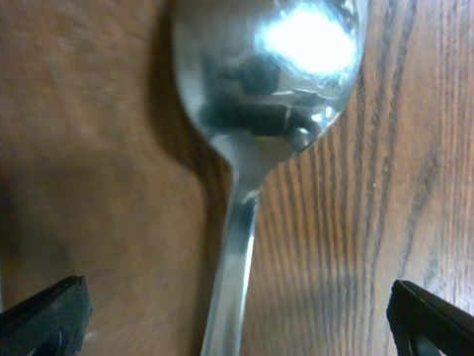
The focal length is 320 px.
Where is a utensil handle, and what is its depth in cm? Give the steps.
Position in the image: (224, 325)
Opposite edges: (218, 265), (249, 271)
Apparent span = √((249 - 218)² + (271 - 265)²) = 32 px
Real span ≈ 1.0 cm
Distance from the camera = focal length × real span / apparent span = 320 × 1.0 / 32 = 10.0 cm
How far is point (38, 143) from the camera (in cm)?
8.9
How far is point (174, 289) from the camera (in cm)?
10.7
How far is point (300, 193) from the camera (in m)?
0.10
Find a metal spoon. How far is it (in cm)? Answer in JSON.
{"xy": [269, 52], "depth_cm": 7.2}
